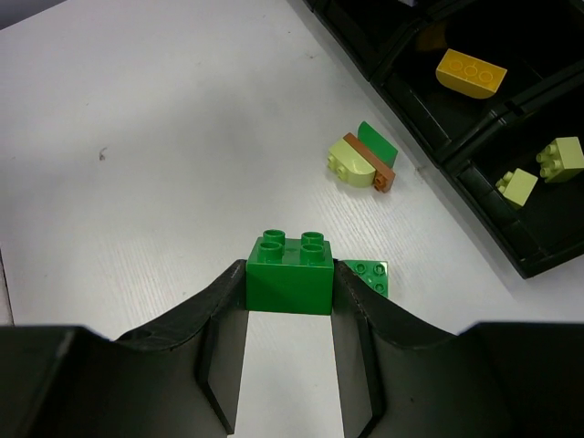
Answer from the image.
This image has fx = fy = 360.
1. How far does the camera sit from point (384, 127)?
387 millimeters
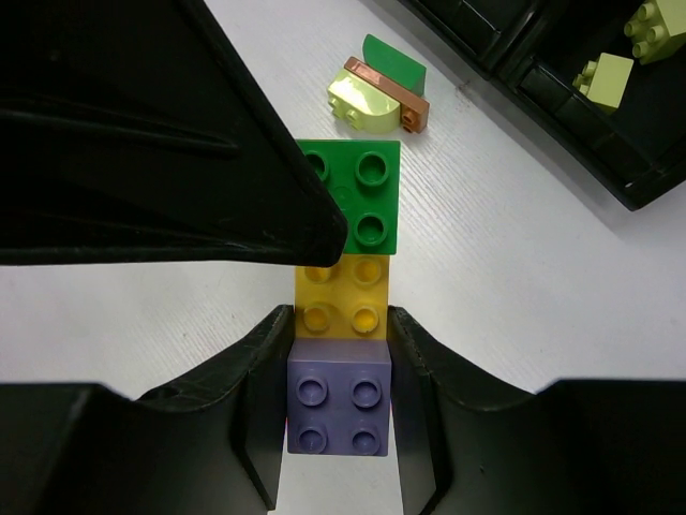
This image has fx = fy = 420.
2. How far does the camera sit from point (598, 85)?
251 millimeters
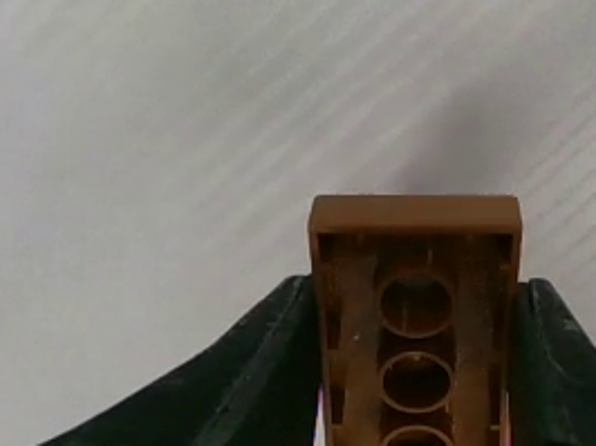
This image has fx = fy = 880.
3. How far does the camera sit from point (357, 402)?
148 millimeters
